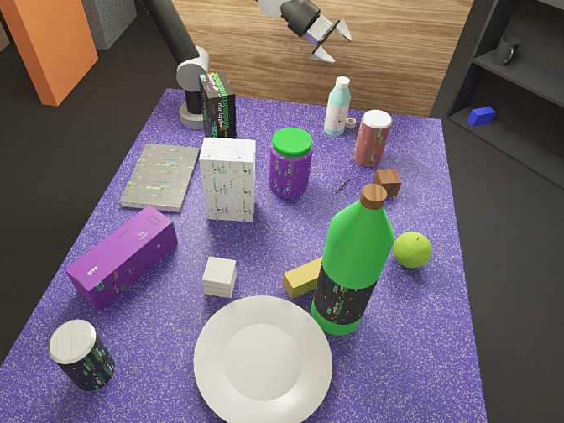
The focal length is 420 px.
depth separation the jar at (290, 162) to the point at (219, 60)	17 in.
depth at the can at (81, 355)	22 in.
further back: the point at (373, 396) or the point at (159, 154)	The point at (159, 154).
real distance the bottle at (337, 107) to the can at (81, 355)	30 in.
the bottle at (337, 107)-the point at (133, 255) closer to camera	The point at (133, 255).
measured distance the cube at (388, 180) to the jar at (290, 162)	9 in.
the point at (317, 372) distance from the point at (54, 320)	18 in.
straight-line distance the point at (373, 396) to the point at (219, 60)	41 in.
